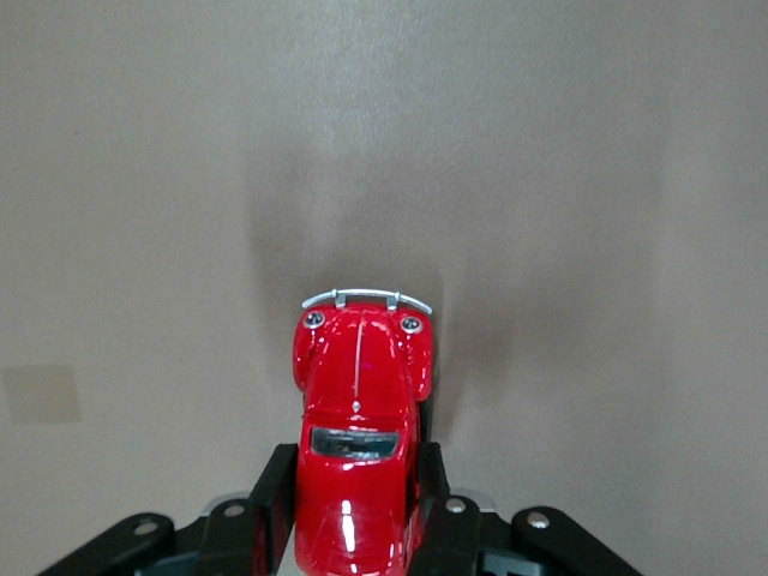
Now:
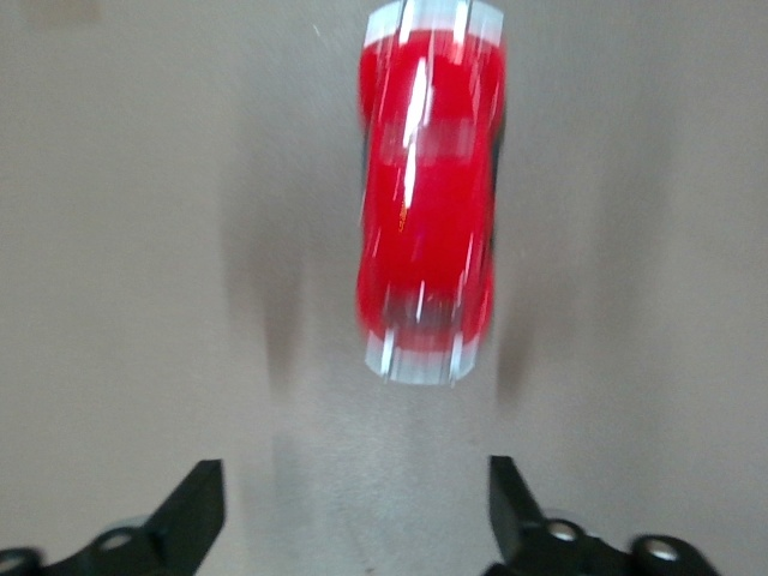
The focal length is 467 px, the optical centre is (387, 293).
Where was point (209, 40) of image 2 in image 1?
[176, 457]
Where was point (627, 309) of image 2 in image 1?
out of view
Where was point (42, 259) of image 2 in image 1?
out of view
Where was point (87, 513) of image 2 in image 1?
out of view
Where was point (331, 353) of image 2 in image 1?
out of view
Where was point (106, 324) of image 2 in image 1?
out of view
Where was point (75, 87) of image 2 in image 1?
[52, 482]
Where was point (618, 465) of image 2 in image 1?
out of view
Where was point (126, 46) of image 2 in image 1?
[101, 454]
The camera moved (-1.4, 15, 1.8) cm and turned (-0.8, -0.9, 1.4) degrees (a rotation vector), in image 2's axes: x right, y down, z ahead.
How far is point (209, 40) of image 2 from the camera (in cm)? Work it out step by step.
Match in image 1: (176, 457)
Lens distortion: small
With the camera's turn undone = (176, 457) rotated by (0.8, 0.9, -1.4) degrees = (190, 454)
Parallax in y = 454 - 40 = 414 px
Pixels from centre = 454 - 293 = 161 px
Depth = (focal length * move down - pixels from centre * move ahead) / parallax = (467 * 15 - 161 * 1.8) / 414 = (7005 - 289.8) / 414 = 6715.2 / 414 = 16.2 cm
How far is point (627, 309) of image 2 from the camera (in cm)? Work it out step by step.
Match in image 1: out of view, so can't triangulate
Depth by eye ~ 16.4 cm
